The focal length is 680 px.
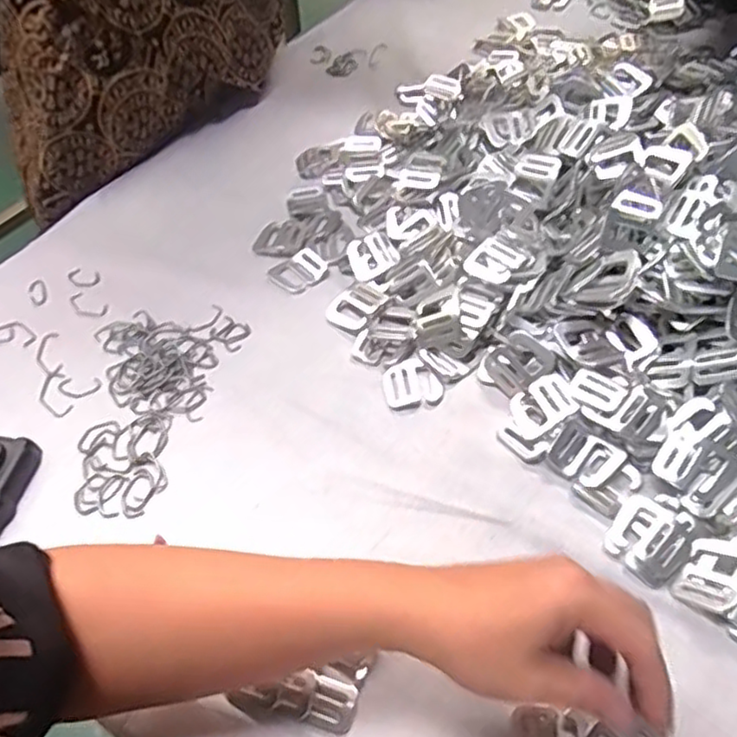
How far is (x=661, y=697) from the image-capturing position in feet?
1.004

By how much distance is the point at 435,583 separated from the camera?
314mm

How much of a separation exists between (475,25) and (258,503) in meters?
0.709

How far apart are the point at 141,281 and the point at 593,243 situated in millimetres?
388

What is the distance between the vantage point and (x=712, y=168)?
0.541 m

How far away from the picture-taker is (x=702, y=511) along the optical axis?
43.9 cm

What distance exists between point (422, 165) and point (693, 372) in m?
0.318

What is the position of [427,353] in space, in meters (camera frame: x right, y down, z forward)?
(0.047, -0.012, 0.542)

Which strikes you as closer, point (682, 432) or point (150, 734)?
point (150, 734)

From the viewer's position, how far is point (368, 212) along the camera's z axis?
63.1 cm

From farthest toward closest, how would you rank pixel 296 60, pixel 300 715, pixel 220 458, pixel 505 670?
pixel 296 60 → pixel 220 458 → pixel 300 715 → pixel 505 670

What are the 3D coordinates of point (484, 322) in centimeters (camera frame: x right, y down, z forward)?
(9.1, -3.6, 53.2)

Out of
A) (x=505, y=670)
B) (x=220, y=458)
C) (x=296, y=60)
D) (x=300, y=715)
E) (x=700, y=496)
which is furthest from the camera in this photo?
(x=296, y=60)

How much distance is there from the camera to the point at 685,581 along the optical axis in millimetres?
418

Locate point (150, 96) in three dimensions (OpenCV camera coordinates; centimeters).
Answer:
(-22.5, -28.1, 70.0)

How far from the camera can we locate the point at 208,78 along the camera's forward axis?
0.755 meters

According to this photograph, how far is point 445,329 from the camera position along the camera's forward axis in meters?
0.535

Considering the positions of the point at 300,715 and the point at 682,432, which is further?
the point at 682,432

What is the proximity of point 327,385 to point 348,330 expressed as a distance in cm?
6.0

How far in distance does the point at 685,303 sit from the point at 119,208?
528 mm

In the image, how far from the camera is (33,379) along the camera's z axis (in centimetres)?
54.9

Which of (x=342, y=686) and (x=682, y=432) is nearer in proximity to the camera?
(x=342, y=686)

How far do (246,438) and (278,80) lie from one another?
512 mm
